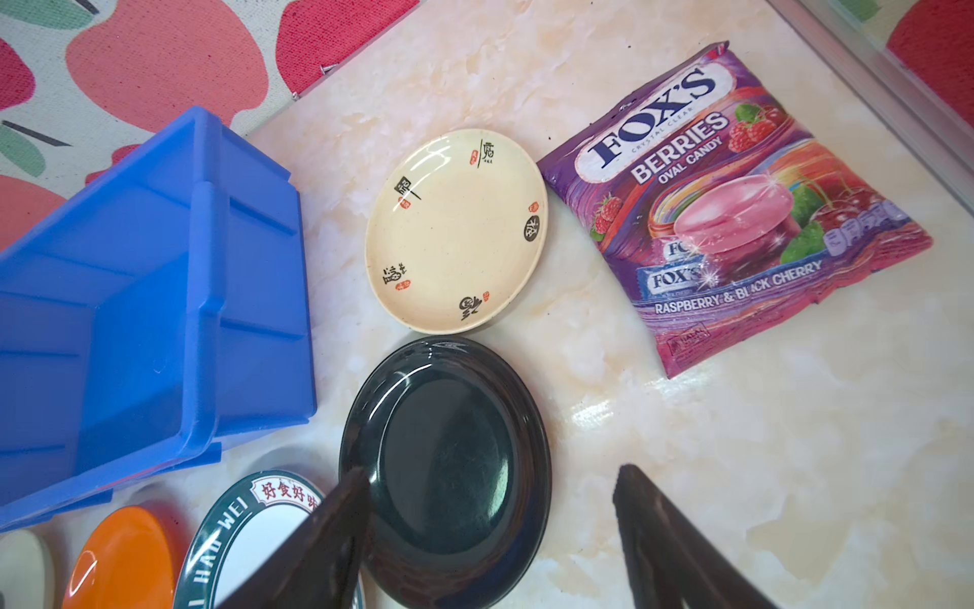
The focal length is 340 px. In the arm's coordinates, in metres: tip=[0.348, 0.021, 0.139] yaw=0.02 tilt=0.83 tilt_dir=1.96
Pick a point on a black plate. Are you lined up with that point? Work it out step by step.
Black plate: pixel (444, 438)
Going straight down, the gripper lands at: (565, 437)
Gap right in the image ≈ -0.081 m
Gap up in the image ≈ -0.002 m
Image right, in the arm's axes = (cos(yaw), sin(yaw)) = (cos(0.02), sin(0.02)) = (1.000, 0.020)
Image up, in the arm's axes = (-sin(yaw), cos(yaw)) = (-0.020, 1.000)
Move = gap right * image right + gap up * image up = -0.081 * (1.000, 0.020) + (-0.002) * (-0.020, 1.000) = (-0.081, -0.004) m
Goal = tip + move = (0.348, 0.021) + (-0.081, -0.004) = (0.267, 0.017) m
Distance to move = sqrt((-0.081)^2 + (-0.004)^2) = 0.081 m
Lined up (within 0.02 m)? 0.081 >= 0.02, so no
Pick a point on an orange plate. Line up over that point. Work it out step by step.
Orange plate: pixel (123, 574)
Going straight down, the gripper lands at: (565, 437)
Gap right in the image ≈ -0.395 m
Gap up in the image ≈ -0.116 m
Image right, in the arm's axes = (cos(yaw), sin(yaw)) = (cos(0.02), sin(0.02)) = (1.000, 0.020)
Image up, in the arm's axes = (-sin(yaw), cos(yaw)) = (-0.020, 1.000)
Move = gap right * image right + gap up * image up = -0.395 * (1.000, 0.020) + (-0.116) * (-0.020, 1.000) = (-0.393, -0.124) m
Goal = tip + move = (0.348, 0.021) + (-0.393, -0.124) = (-0.045, -0.103) m
Distance to move = sqrt((-0.393)^2 + (-0.124)^2) = 0.412 m
Lined up before moving (within 0.02 m)? 0.412 >= 0.02, so no
